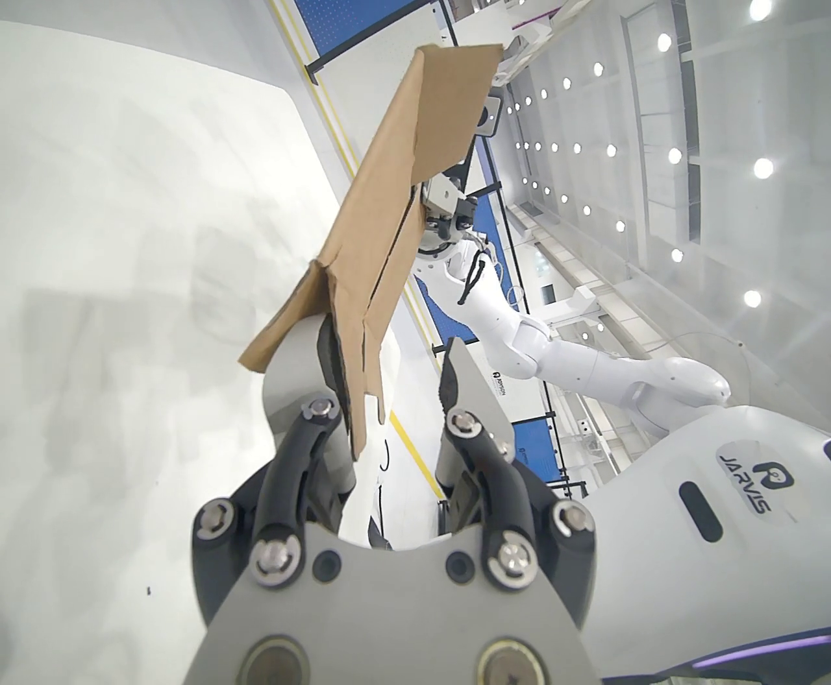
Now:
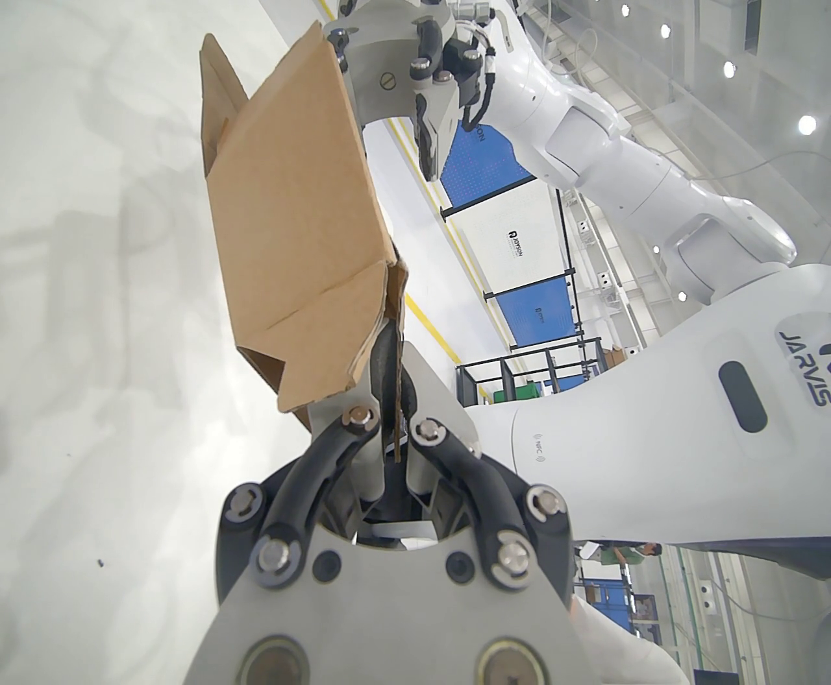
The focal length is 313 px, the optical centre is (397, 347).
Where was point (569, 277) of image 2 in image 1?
[550, 420]
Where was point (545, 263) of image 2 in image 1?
[527, 404]
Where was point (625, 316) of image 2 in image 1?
[608, 465]
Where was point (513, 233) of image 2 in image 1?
[496, 374]
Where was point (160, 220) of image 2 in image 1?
[253, 322]
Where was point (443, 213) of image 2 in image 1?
[434, 349]
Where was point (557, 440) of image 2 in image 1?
hidden
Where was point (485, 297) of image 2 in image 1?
hidden
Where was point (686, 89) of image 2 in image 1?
[641, 270]
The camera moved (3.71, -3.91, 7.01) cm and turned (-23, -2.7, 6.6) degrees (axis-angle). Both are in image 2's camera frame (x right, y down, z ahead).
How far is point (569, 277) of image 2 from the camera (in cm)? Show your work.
In image 1: (550, 420)
Lens distortion: small
Without the rotation = (550, 420) rotated by (23, 2.7, -6.6) degrees = (569, 273)
Disparity in y = 273 - 277 = -4 px, too small to triangulate
Depth by eye ≈ 393.7 cm
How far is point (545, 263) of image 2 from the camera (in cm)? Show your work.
In image 1: (527, 404)
Lens distortion: small
Without the rotation = (527, 404) rotated by (23, 2.7, -6.6) degrees = (546, 260)
Disparity in y = 260 - 263 = -3 px, too small to triangulate
Depth by eye ≈ 381.4 cm
